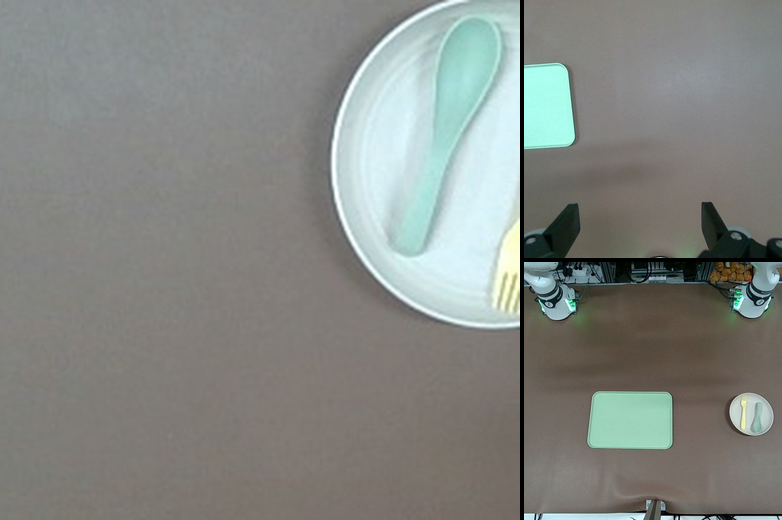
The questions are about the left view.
**Question:** What's the z-distance of the point at <70, 360> from the camera? Reply in plain English.
**Answer:** Estimated at 652 mm.

**Question:** How far do you reckon the point at <471, 58> is from the point at <166, 60>? Reply in plain English.
**Answer:** approx 188 mm

**Question:** Let me know the depth of the point at <402, 459>. Reply in plain English.
**Answer:** That's 624 mm.

**Question:** I'd like the distance from the camera to the point at <461, 417>. Reply in plain English.
**Answer:** About 615 mm.

